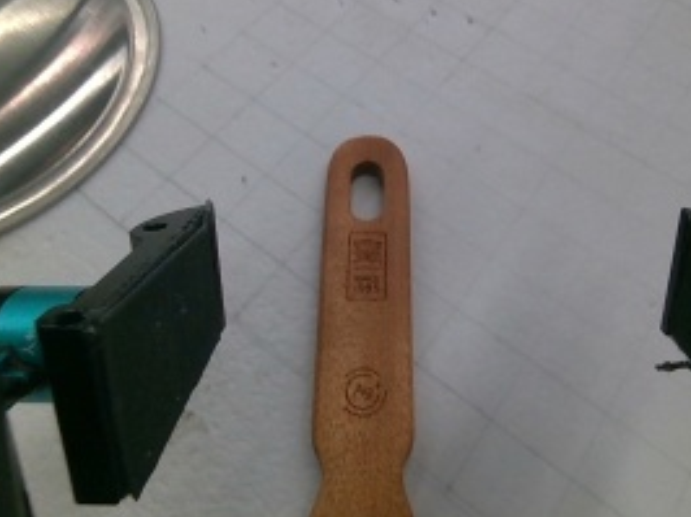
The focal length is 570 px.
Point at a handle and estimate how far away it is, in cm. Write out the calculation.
Position in the image: (364, 289)
Edge pixels: (318, 329), (411, 329)
Span in pixels = 411 - 318 = 93 px
Real span ≈ 2.5 cm
Distance = focal length × real span / span in pixels = 570 × 2.5 / 93 = 15.3 cm
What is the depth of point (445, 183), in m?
0.18
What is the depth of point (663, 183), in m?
0.18
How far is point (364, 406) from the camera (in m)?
0.14
